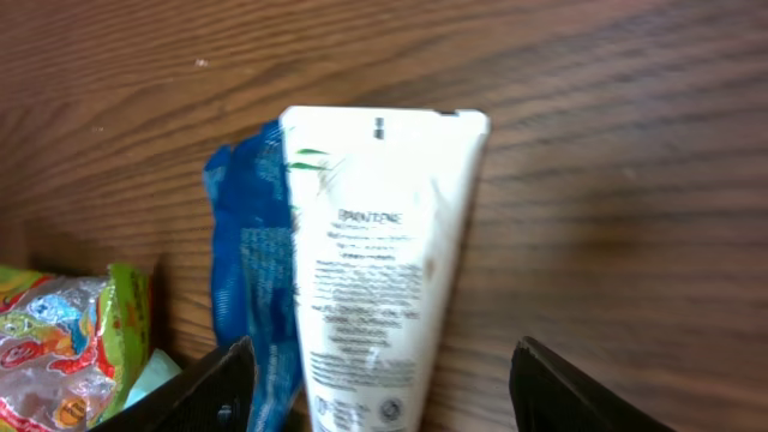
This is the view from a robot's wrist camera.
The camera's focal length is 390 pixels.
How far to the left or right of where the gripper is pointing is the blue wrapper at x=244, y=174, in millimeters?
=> That's 57 mm left.
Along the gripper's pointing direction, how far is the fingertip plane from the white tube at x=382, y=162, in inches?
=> 2.3 in from the fingertips.
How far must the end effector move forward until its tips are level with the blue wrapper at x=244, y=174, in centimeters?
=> 8.2 cm ahead.
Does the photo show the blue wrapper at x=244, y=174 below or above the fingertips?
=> The blue wrapper at x=244, y=174 appears above the fingertips in the photo.
